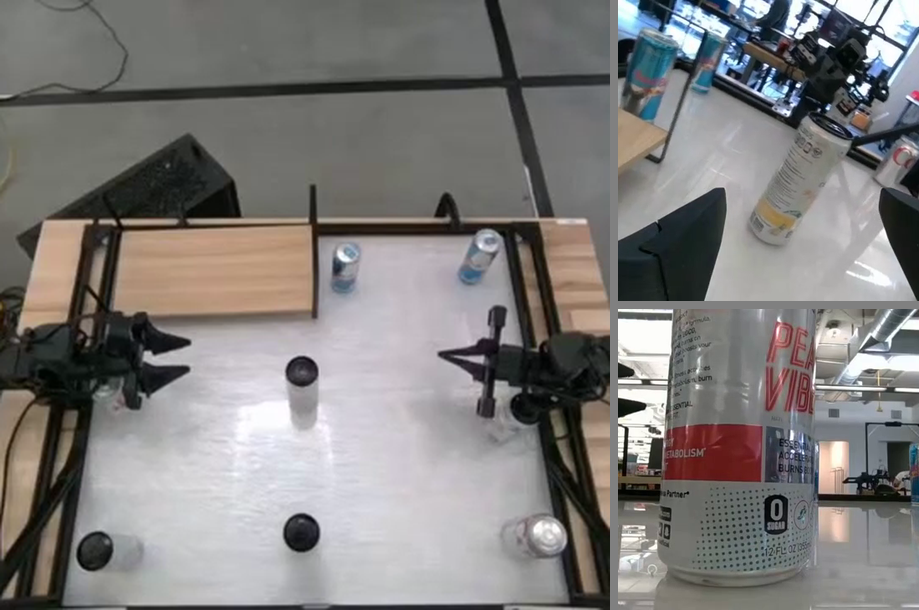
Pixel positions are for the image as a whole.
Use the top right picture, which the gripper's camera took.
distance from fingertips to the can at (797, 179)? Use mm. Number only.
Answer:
175
